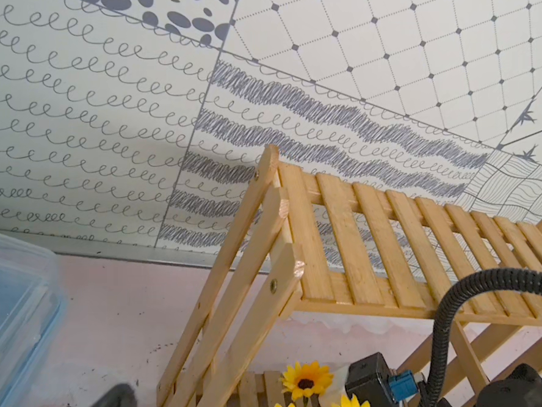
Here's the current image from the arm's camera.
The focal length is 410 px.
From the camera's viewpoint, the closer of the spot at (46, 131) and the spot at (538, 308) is the spot at (538, 308).
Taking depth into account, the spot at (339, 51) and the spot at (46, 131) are 30.7 centimeters apart.
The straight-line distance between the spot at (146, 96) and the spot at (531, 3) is 43.5 centimeters.
